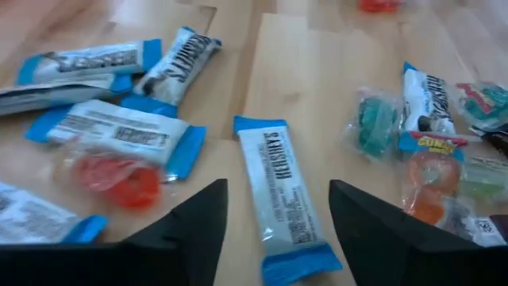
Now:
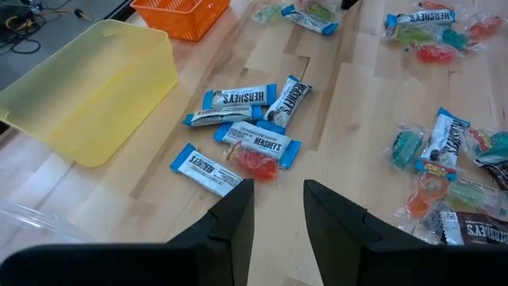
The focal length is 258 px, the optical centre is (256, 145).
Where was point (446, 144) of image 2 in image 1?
[434, 107]
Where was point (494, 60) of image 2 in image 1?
[440, 11]
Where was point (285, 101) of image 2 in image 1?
[174, 60]
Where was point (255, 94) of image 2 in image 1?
[121, 54]
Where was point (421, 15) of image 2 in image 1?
out of view
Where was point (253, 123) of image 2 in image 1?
[114, 102]
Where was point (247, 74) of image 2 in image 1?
[114, 30]
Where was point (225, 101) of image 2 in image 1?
[62, 68]
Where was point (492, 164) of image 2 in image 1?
[498, 131]
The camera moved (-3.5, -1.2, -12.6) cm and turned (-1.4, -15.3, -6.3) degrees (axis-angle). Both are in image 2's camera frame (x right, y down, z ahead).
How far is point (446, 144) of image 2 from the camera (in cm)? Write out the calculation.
Match in image 1: (434, 107)
Lens distortion: small
Without the rotation = (434, 107) rotated by (1.4, 15.3, 6.3) degrees = (568, 119)
Disparity in x = 568 - 446 = 122 px
Pixels from centre = 568 - 256 = 312 px
Depth = (focal length · move right - pixels from centre · move ahead) / disparity = (258 · (-3.5) - 312 · (-12.6)) / 122 = (-903 - (-3931.2)) / 122 = 3028.2 / 122 = 24.8 cm
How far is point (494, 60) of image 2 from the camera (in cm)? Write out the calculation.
Match in image 1: (440, 11)
Lens distortion: small
Without the rotation = (440, 11) rotated by (1.4, 15.3, 6.3) degrees = (598, -7)
Disparity in x = 598 - 494 = 104 px
Pixels from centre = 598 - 256 = 342 px
Depth = (focal length · move right - pixels from centre · move ahead) / disparity = (258 · (-3.5) - 342 · (-12.6)) / 104 = (-903 - (-4309.2)) / 104 = 3406.2 / 104 = 32.8 cm
